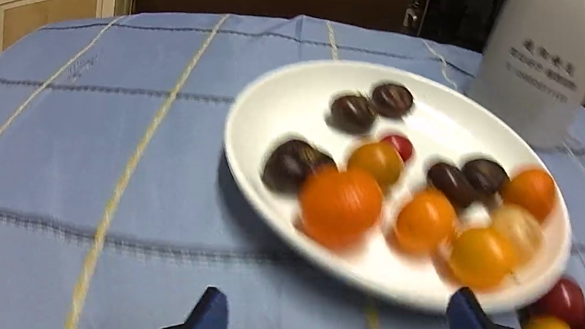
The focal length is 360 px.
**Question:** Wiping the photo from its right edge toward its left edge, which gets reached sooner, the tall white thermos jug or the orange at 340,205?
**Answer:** The tall white thermos jug

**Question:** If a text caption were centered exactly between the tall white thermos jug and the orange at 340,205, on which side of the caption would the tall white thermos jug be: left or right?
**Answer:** Right

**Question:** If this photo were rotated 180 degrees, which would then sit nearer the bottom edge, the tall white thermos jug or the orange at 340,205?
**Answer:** The tall white thermos jug

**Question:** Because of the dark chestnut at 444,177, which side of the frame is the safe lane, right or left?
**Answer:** Left

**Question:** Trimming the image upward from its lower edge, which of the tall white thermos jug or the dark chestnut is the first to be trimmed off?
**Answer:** The dark chestnut

